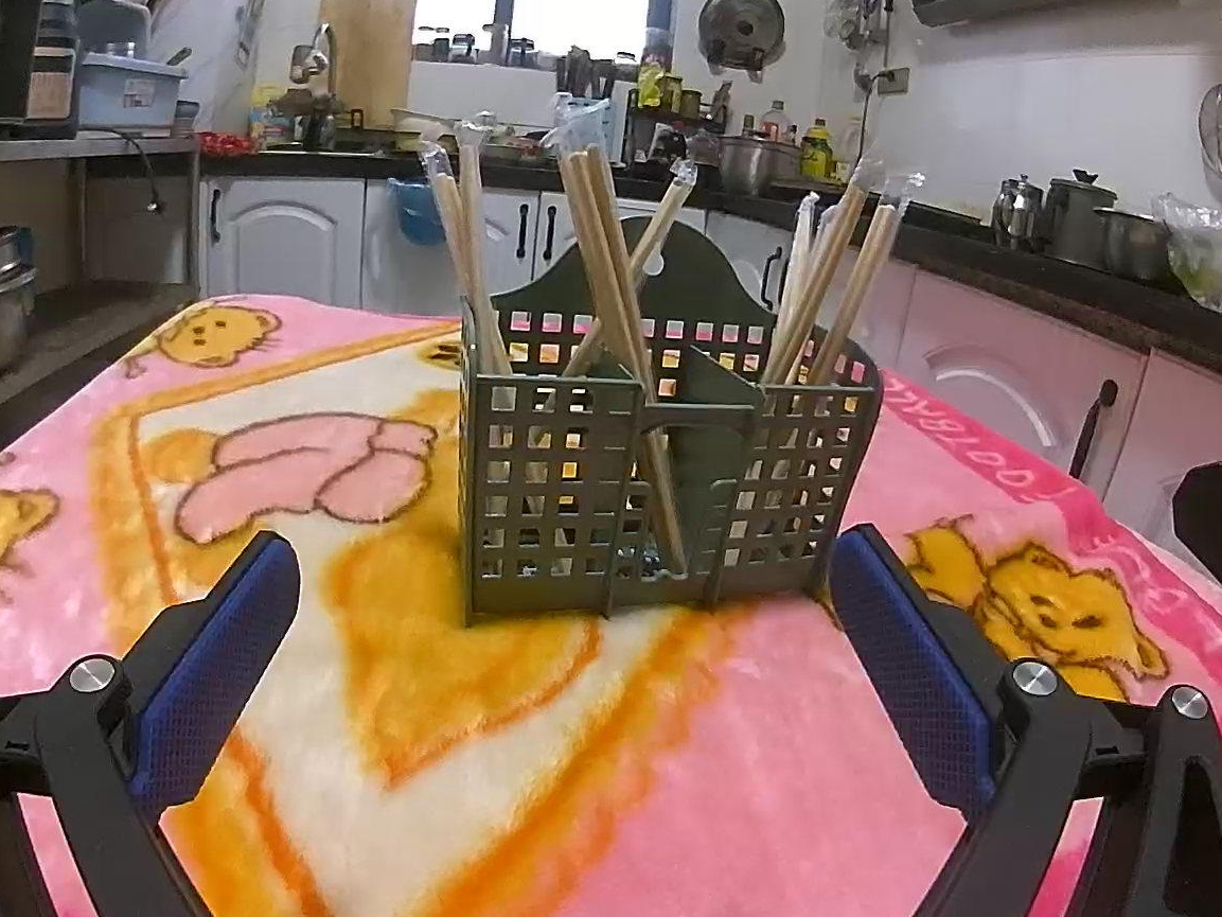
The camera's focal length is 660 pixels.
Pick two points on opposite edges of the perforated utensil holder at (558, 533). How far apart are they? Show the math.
Actual span ~ 15.3 cm
Edges: (659, 268), (678, 603)
Span in the image = sqrt((678 - 659)**2 + (603 - 268)**2) = 336 px
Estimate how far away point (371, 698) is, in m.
0.203
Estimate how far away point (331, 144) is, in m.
1.771
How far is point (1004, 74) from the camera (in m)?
1.122
